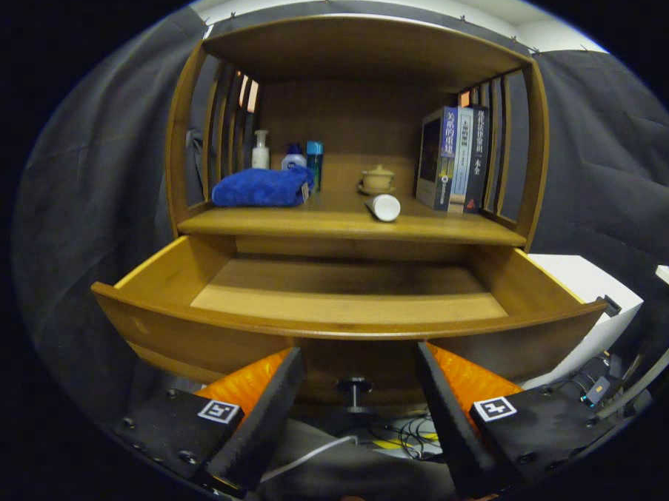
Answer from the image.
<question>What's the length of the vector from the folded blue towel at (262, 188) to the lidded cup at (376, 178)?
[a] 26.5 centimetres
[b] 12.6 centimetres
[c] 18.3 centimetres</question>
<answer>[a] 26.5 centimetres</answer>
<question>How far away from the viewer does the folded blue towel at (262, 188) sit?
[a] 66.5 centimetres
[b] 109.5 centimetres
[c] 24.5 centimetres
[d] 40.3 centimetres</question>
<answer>[d] 40.3 centimetres</answer>
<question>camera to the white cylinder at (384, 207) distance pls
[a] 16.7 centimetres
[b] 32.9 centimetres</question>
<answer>[b] 32.9 centimetres</answer>
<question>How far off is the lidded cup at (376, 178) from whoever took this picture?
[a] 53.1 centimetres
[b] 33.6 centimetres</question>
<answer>[a] 53.1 centimetres</answer>
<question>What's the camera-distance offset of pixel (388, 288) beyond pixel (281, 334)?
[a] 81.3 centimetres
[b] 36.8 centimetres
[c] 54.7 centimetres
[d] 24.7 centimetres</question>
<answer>[d] 24.7 centimetres</answer>
